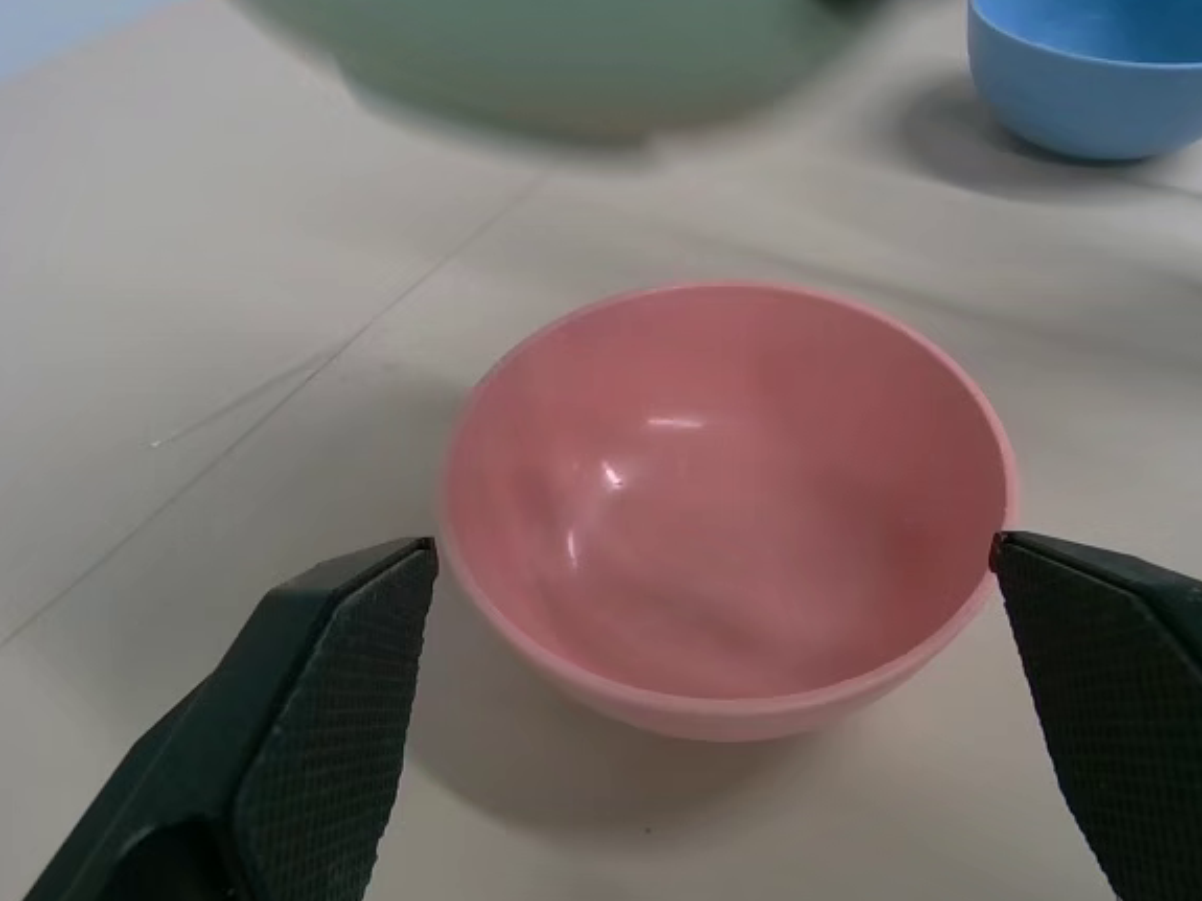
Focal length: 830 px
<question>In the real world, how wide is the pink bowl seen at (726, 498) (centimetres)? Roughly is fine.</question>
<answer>Roughly 12 centimetres</answer>
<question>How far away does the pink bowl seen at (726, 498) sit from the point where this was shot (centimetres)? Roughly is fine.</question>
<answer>Roughly 24 centimetres</answer>
